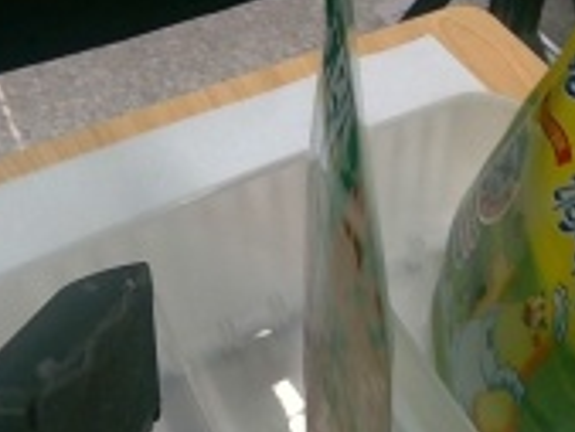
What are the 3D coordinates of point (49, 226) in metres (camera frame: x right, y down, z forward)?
(-0.123, 0.006, 0.396)

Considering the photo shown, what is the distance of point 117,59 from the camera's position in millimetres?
1501

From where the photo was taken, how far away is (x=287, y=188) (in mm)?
292

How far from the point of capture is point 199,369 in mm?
331

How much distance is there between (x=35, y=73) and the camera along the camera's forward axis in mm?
1482

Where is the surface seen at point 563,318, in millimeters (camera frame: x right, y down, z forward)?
(83, 31, 216)

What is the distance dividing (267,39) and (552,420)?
4.523 feet

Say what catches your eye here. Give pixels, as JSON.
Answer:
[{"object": "green flat pouch", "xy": [345, 321]}]

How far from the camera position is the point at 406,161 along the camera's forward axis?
318mm

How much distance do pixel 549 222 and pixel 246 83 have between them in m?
0.285

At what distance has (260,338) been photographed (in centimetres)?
33.9

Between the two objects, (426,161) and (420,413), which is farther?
(426,161)

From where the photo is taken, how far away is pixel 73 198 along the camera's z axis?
15.99 inches

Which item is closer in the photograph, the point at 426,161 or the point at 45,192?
the point at 426,161

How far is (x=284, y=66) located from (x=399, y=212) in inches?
7.40

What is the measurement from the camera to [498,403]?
24.5 centimetres

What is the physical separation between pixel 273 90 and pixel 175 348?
0.640 ft
